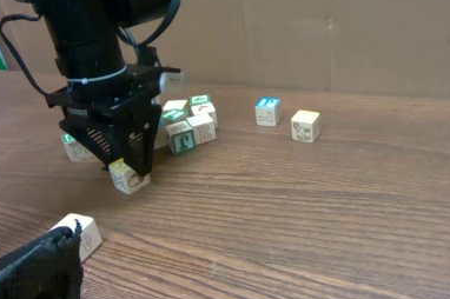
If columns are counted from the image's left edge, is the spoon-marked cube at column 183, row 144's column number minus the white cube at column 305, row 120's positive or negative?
negative
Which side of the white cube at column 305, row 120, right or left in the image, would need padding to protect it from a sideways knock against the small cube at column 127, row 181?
left
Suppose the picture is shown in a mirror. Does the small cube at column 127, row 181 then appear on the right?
yes
